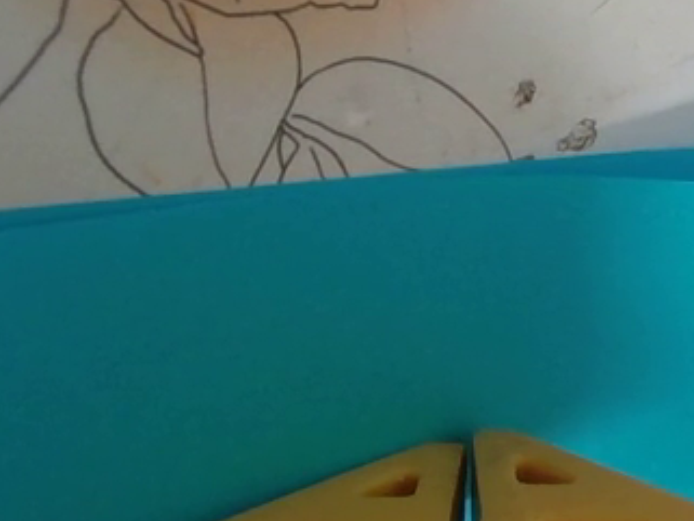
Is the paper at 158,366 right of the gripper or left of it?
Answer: Hmm, left.
